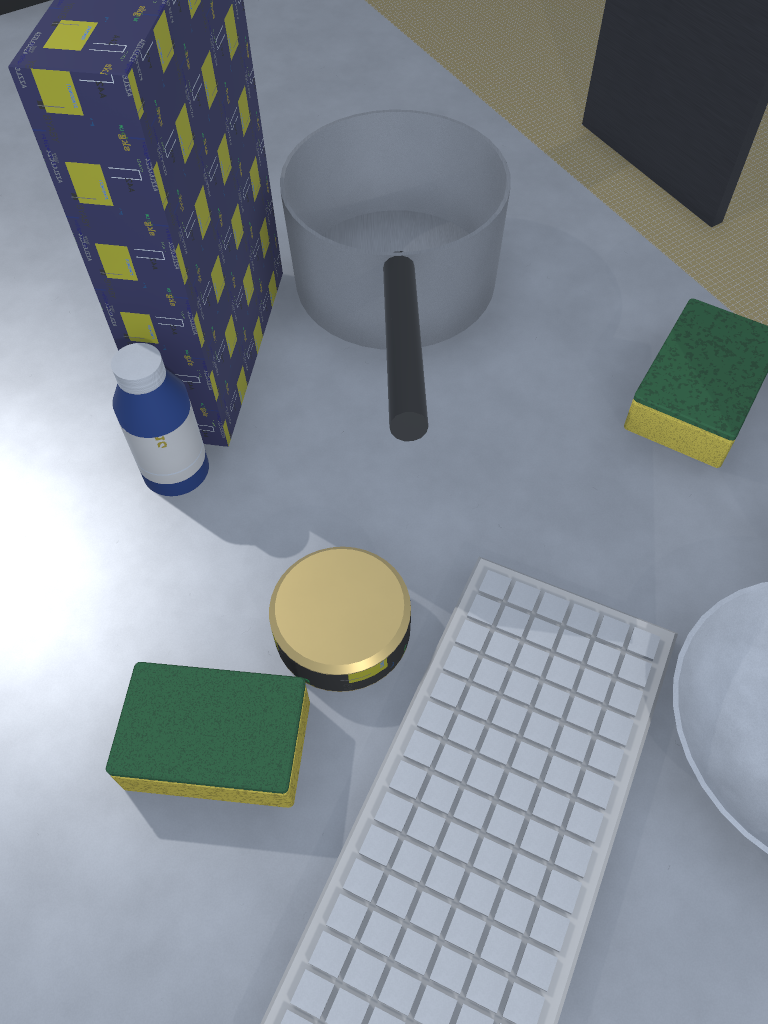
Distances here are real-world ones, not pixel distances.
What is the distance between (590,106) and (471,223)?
55.80 inches

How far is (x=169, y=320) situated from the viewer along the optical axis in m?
0.521

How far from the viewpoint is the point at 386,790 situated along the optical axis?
47.6cm

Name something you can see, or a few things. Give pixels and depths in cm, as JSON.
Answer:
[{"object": "sponge", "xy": [702, 383], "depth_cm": 60.0}, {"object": "pot", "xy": [393, 208], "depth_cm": 75.6}]

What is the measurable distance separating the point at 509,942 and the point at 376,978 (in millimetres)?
68

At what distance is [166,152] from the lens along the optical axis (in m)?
0.446

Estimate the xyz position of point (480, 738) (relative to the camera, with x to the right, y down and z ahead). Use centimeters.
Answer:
(5.5, 12.9, 49.1)

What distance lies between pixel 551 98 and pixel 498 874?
199.7 centimetres

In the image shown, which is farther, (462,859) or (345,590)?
(345,590)

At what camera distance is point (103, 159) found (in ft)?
1.414

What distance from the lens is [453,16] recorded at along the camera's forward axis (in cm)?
224.2

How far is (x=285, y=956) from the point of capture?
445 millimetres

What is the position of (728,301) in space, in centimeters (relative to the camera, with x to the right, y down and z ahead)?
(66.3, -40.5, 166.6)

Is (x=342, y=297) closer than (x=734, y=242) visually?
Yes

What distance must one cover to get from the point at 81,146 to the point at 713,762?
1.524 ft

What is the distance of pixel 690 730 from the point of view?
483 millimetres

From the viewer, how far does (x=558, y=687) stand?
1.663 feet

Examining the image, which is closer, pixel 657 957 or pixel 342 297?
pixel 657 957
